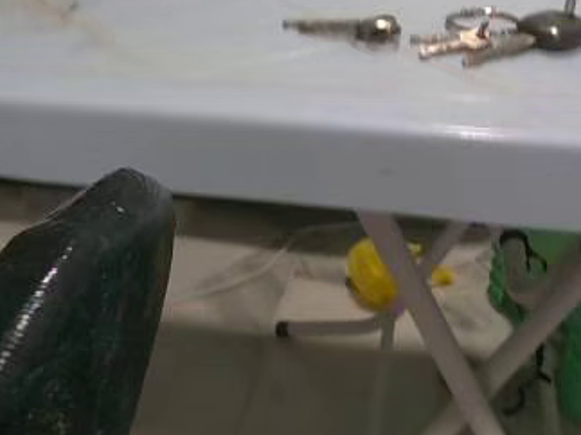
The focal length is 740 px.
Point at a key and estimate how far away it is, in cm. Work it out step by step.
Location: (371, 29)
Opposite edges: (288, 29), (400, 29)
Span in pixels = 400 - 288 = 112 px
Physical span ≈ 6.1 cm
Distance = focal length × physical span / span in pixels = 740 × 6.1 / 112 = 40.3 cm
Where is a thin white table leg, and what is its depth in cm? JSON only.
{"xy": [574, 275], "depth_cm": 55.0}
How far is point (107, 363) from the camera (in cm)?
7.5
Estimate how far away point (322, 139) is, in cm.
30.1
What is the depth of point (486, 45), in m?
0.367
